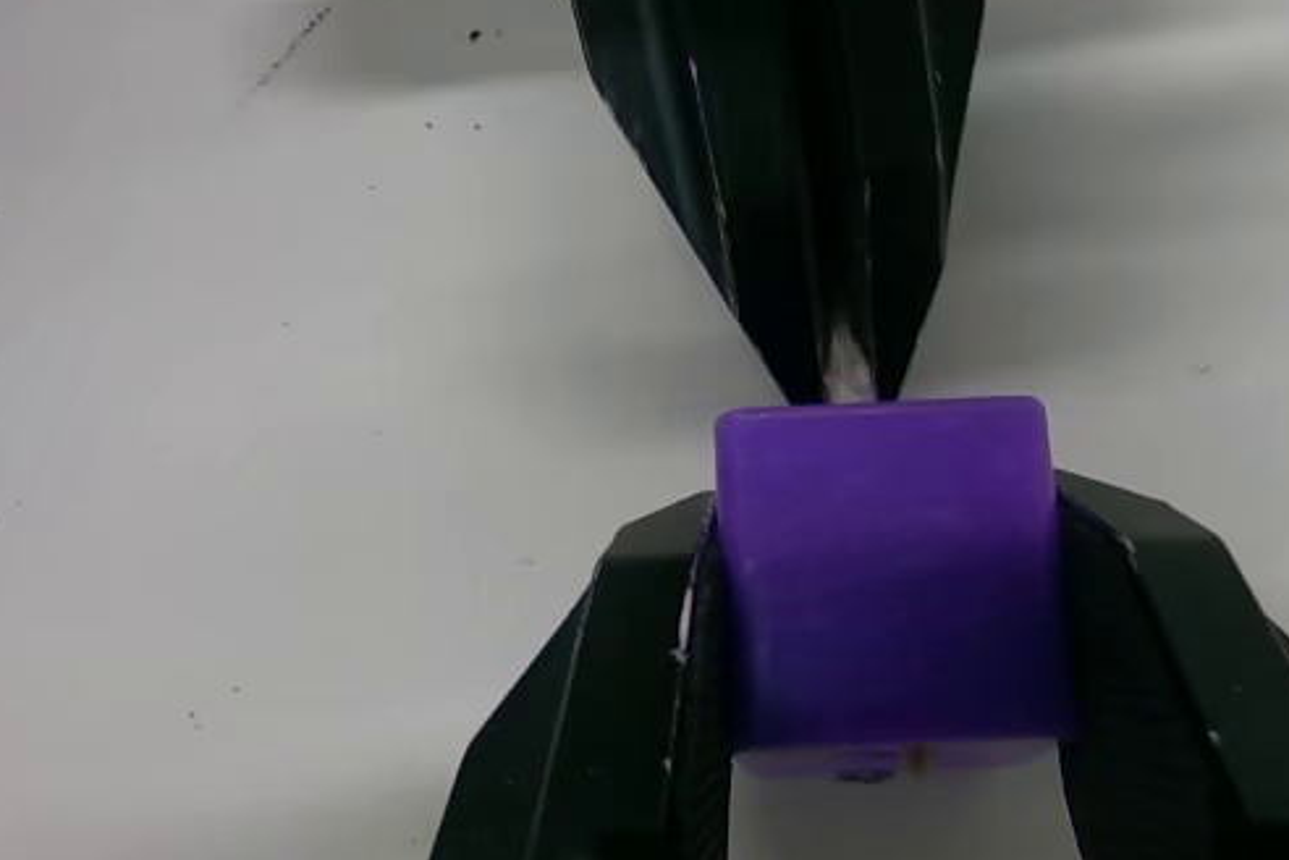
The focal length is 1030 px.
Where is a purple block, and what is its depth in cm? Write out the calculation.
Pixel: (889, 533)
Edges: (880, 404), (903, 757)
Span in the image = sqrt((903 - 880)^2 + (757 - 404)^2) = 354 px
True span: about 2.8 cm
Distance from the camera = focal length * true span / span in the image = 1030 * 2.8 / 354 = 8.1 cm
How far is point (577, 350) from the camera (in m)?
0.113
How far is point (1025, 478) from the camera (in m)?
0.082
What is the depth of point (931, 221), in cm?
9.4
